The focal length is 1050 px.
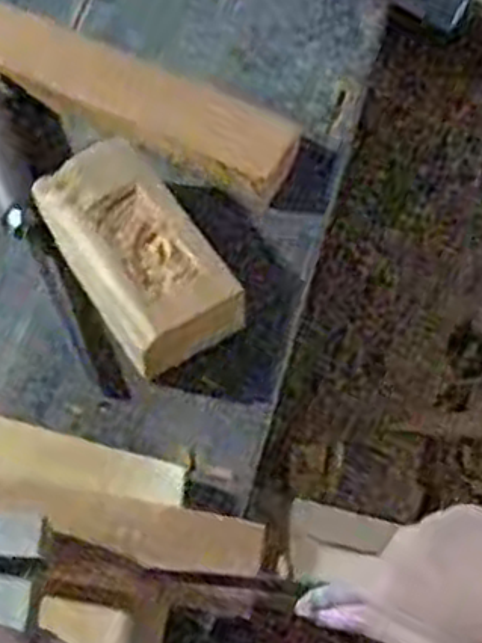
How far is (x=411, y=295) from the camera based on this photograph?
0.75 metres

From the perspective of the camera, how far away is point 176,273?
24.71 inches

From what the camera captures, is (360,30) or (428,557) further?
(360,30)

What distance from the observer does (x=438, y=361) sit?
2.419 ft

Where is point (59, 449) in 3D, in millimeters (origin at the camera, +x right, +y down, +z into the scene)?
(-103, 73, 587)

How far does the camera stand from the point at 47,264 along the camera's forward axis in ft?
2.19

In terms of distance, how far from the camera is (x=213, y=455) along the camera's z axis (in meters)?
0.62

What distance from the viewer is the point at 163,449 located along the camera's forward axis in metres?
0.61

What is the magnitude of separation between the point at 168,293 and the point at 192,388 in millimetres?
60

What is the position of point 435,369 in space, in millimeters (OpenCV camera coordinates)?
(136, 34, 735)

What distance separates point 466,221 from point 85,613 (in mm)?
414

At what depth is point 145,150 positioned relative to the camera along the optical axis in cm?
70.8

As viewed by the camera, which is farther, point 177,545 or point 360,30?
point 360,30

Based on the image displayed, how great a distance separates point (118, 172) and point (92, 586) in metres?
0.26

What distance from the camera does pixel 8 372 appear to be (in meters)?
0.63

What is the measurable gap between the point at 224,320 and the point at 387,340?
160 millimetres

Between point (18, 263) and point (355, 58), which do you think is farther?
point (355, 58)

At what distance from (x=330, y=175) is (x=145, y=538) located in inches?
12.36

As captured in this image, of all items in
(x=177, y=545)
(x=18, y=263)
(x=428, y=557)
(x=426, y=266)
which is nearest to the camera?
(x=428, y=557)

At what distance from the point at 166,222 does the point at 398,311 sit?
196mm

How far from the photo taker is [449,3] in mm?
807

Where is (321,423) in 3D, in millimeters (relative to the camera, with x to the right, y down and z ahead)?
(53, 68, 698)

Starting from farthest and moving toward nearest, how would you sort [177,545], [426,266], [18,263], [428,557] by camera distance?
1. [426,266]
2. [18,263]
3. [177,545]
4. [428,557]
